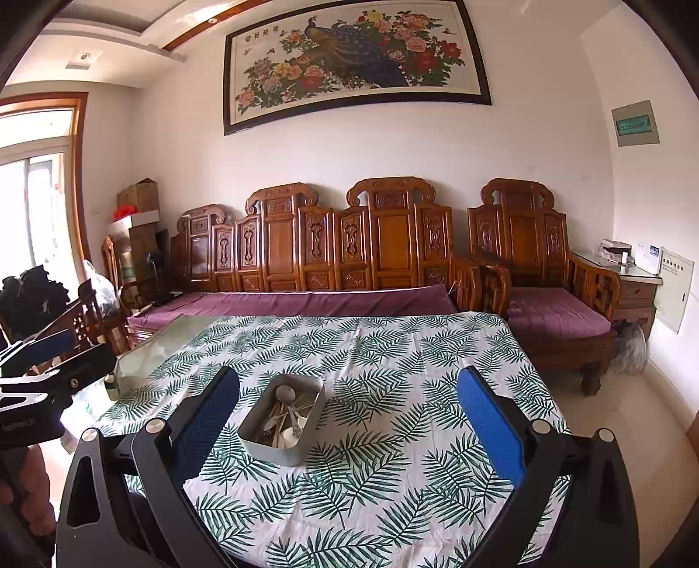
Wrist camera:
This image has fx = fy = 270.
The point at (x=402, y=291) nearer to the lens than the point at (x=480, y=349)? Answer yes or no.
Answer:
No
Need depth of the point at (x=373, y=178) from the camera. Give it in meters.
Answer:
1.48 m
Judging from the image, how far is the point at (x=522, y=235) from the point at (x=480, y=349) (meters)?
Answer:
1.07 m
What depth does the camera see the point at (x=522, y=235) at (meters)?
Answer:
1.34 m
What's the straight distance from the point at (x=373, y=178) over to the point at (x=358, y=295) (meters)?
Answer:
0.69 m
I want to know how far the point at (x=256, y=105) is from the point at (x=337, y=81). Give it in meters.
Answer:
0.59 m
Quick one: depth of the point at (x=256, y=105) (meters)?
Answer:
1.45 m
